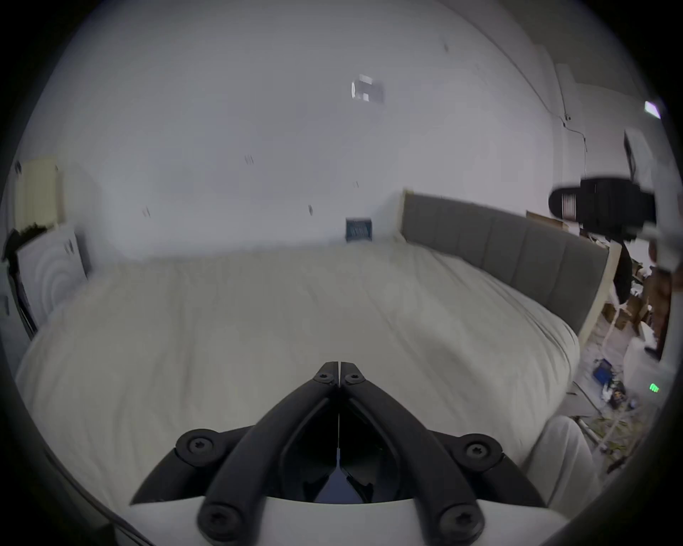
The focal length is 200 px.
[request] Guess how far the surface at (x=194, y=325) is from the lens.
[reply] 16 inches.
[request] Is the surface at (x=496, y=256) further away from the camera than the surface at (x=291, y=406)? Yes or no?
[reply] Yes.
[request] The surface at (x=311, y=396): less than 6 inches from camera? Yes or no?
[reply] Yes.
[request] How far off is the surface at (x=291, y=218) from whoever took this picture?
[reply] 43 inches.
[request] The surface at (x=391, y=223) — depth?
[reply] 53 inches.
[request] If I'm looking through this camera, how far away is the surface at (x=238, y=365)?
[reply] 13 inches.
